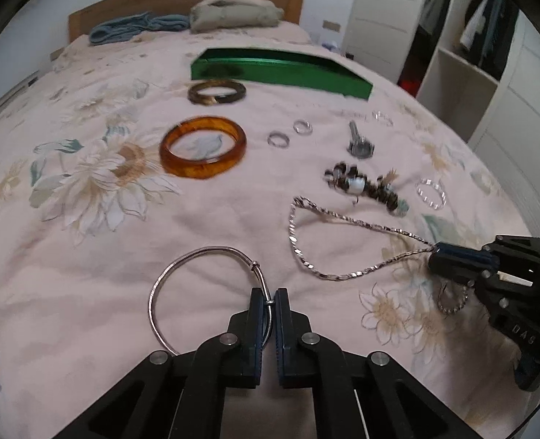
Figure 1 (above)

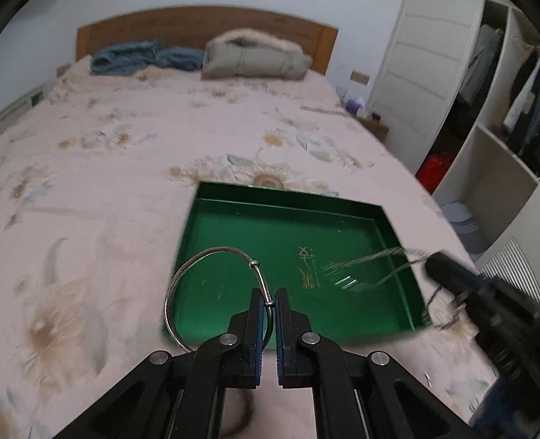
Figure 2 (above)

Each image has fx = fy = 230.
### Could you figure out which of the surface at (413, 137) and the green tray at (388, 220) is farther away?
the surface at (413, 137)

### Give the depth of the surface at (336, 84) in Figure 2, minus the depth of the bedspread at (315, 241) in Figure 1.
132.4 centimeters

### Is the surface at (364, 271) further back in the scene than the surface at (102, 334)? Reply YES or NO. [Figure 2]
YES

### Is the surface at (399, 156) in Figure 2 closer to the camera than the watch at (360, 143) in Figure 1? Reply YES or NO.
NO

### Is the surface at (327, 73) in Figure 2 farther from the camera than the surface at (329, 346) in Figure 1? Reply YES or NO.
YES

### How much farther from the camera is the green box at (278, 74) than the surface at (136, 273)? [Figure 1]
approximately 18.6 centimeters

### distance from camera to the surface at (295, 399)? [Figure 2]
approximately 15.7 centimeters

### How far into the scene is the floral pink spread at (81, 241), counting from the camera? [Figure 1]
approximately 10.8 centimeters

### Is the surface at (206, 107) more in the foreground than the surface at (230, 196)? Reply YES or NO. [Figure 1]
NO

